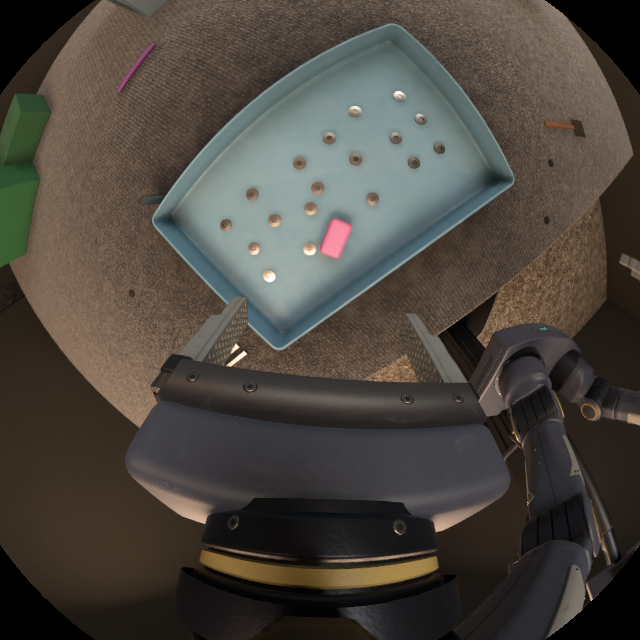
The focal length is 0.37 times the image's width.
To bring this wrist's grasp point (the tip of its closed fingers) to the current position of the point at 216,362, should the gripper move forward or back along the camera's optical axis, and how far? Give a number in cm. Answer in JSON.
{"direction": "back", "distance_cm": 5.3}

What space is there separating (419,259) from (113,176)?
0.750 meters

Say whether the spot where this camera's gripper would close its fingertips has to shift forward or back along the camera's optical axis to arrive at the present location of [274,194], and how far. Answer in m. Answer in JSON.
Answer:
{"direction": "forward", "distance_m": 0.220}

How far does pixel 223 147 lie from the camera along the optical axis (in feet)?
1.069

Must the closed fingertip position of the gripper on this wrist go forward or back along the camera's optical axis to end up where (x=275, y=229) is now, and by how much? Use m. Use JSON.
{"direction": "forward", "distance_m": 0.252}

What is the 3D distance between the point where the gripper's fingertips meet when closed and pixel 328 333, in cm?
37.0

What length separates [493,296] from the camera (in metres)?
0.989

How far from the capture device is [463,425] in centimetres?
6.1

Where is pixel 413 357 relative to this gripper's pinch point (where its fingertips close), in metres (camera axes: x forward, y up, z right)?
(-0.027, -0.025, 0.054)

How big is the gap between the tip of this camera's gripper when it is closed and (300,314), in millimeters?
341

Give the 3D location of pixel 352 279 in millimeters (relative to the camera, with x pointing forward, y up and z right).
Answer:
(460, 80, 64)

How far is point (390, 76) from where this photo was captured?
10.00 inches

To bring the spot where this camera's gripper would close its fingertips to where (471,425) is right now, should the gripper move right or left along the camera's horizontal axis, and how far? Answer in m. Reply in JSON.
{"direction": "right", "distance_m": 0.045}

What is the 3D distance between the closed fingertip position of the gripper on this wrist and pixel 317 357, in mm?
413

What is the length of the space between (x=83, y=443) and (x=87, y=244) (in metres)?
1.539

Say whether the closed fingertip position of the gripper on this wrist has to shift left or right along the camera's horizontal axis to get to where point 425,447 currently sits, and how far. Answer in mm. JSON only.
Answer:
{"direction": "right", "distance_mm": 24}

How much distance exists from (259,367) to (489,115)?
0.822 meters

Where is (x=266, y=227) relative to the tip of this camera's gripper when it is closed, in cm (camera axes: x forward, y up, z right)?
(25.0, 17.3, -10.5)

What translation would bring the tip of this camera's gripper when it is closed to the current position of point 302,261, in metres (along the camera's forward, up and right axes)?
(0.282, 0.111, -0.038)

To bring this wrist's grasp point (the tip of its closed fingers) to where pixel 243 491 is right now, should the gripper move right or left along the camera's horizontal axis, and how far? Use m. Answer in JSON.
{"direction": "left", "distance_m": 0.021}
